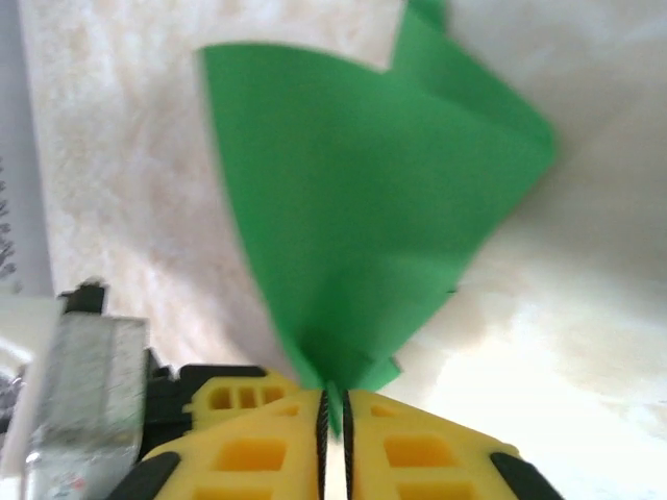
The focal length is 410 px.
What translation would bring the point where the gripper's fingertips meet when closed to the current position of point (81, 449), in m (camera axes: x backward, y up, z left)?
(-0.005, -0.012, 0.062)

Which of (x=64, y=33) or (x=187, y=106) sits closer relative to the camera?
(x=187, y=106)

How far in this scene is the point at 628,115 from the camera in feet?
0.332

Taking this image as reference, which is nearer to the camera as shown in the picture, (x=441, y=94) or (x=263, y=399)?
(x=441, y=94)

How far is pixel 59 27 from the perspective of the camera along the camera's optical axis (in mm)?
405

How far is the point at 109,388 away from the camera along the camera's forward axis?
0.106 m

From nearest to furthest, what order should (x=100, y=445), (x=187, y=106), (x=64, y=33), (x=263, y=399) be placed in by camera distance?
1. (x=100, y=445)
2. (x=263, y=399)
3. (x=187, y=106)
4. (x=64, y=33)

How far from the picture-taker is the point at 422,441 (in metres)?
0.070

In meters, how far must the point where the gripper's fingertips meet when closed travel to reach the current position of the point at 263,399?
0.101

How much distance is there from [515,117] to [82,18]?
15.77 inches

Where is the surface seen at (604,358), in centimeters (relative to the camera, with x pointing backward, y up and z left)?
(-11.3, -2.9, -7.5)

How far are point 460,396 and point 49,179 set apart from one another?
577mm

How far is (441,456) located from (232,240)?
0.190 m

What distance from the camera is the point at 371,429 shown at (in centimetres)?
7.0

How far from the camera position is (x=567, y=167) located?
0.369 ft

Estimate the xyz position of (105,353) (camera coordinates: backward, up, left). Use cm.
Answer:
(-11.2, -2.7, 6.3)

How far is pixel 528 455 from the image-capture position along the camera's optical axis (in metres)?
0.132

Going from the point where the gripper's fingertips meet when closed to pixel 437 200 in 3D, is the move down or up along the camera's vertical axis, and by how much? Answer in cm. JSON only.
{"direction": "up", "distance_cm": 5.2}

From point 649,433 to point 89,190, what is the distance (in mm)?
467

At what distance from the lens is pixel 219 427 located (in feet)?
0.236

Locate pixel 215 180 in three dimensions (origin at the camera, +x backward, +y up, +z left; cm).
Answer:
(-24.1, 4.4, 7.0)

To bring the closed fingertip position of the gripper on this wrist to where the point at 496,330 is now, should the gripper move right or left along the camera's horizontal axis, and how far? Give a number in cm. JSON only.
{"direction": "right", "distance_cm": 5.3}

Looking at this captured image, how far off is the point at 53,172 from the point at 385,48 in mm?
513

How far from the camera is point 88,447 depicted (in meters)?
0.099

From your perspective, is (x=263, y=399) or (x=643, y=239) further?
(x=263, y=399)

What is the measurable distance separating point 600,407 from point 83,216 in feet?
1.581

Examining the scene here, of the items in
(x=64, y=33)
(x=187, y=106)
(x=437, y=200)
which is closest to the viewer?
(x=437, y=200)
